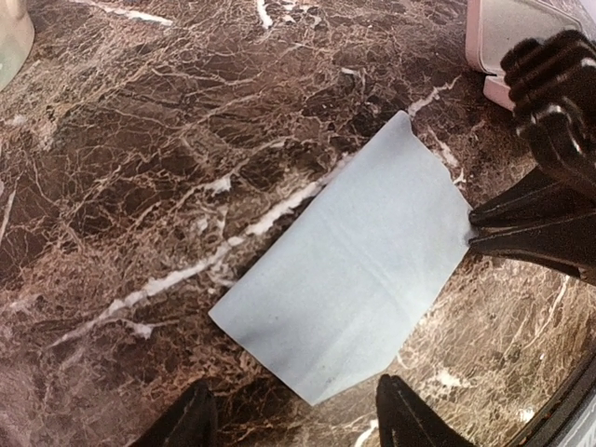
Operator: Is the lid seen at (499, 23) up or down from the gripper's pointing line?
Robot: The gripper should go up.
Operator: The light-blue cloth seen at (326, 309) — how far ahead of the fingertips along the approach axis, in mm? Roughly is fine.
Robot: 47 millimetres.
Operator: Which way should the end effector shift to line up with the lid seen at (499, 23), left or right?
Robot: Right for the lid seen at (499, 23).
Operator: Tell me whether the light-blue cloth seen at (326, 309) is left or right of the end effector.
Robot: The light-blue cloth seen at (326, 309)? right.
